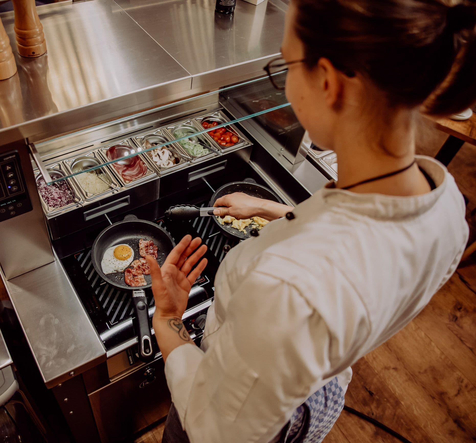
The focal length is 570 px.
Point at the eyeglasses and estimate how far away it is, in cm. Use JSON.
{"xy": [283, 67], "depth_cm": 98.2}
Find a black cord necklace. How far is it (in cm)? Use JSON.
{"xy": [381, 176], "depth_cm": 95.8}
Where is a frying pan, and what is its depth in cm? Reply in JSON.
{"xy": [116, 278], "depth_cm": 144.1}
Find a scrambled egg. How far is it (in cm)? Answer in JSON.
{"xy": [244, 222], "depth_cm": 160.2}
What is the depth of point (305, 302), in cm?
89.3
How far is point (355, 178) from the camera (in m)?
0.975
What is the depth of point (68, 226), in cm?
146.5
